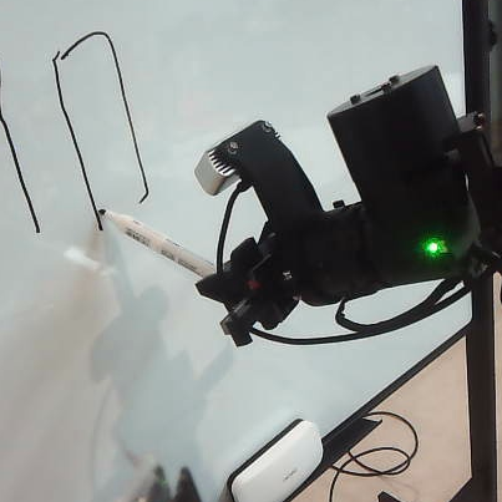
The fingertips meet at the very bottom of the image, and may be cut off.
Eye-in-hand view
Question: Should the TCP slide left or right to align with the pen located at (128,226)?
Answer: My answer: left.

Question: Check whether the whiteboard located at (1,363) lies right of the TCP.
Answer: no

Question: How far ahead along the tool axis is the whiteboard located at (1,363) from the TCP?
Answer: 28.8 cm.

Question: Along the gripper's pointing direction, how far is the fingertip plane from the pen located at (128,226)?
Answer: It's 37.6 cm.

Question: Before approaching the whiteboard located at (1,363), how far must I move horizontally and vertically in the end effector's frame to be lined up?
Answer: You'd move 16.9 cm left and 20.9 cm down.

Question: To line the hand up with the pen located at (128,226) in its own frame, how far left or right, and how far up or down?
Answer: Go 7.7 cm left and 13.0 cm down.

